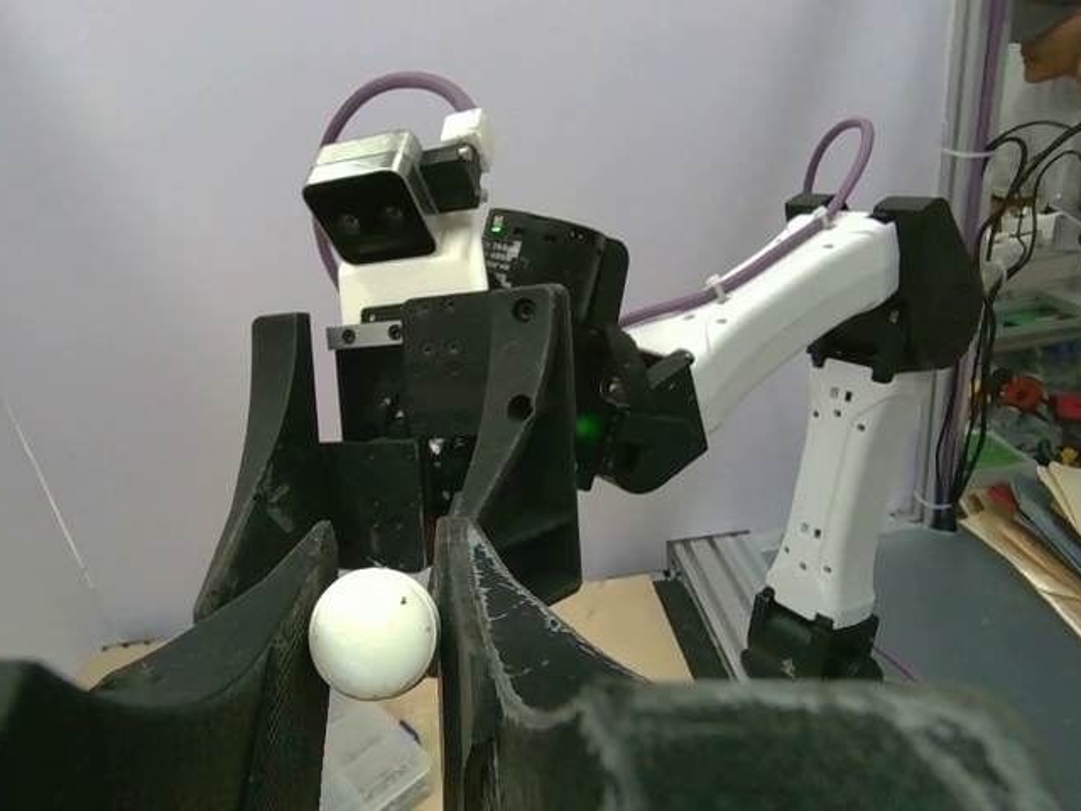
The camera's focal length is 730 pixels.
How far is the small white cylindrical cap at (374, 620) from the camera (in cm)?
11.1
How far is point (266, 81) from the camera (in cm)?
68.3
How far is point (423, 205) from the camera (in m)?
0.26
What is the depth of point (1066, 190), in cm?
70.2
